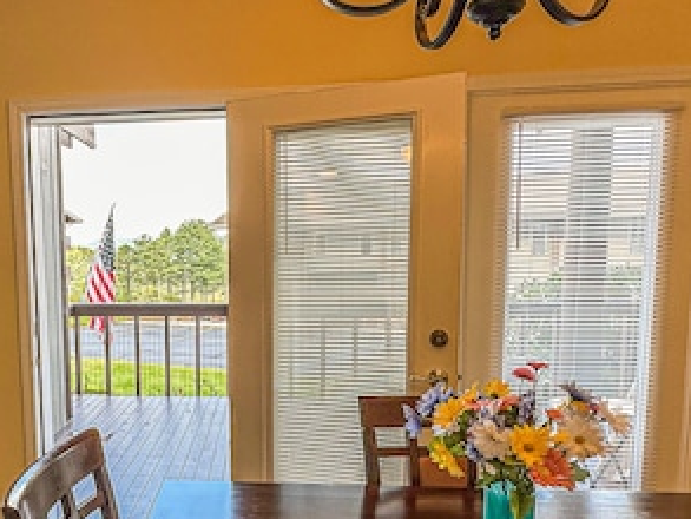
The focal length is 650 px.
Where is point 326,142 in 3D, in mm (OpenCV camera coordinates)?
(-99, -422, 2532)

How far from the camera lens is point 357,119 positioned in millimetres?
2482

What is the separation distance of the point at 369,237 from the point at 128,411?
3.50 m

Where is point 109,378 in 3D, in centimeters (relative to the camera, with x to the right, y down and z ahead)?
(-215, 108, 555)

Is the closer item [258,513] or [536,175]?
[258,513]

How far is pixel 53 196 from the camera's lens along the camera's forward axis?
3.21 metres

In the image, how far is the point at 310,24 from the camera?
106 inches

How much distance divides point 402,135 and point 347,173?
0.73 feet

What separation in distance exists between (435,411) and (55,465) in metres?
0.75

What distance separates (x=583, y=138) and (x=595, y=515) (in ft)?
5.11

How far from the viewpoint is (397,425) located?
1.83 metres

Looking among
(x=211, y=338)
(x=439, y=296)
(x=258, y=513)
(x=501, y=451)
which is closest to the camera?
(x=501, y=451)

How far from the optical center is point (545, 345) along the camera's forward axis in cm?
277

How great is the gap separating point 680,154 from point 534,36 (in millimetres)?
676

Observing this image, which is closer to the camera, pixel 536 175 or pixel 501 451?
pixel 501 451

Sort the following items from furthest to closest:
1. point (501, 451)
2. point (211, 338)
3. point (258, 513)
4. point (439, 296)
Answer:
point (211, 338) → point (439, 296) → point (258, 513) → point (501, 451)

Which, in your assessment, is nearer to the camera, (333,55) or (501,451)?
(501,451)

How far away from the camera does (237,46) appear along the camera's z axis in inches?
105

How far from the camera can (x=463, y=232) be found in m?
2.52

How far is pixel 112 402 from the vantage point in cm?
540

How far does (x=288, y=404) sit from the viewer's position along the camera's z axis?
8.30 ft

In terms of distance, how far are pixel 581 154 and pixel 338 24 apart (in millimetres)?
1030

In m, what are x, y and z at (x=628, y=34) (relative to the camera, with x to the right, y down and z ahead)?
(0.95, -0.78, 2.78)
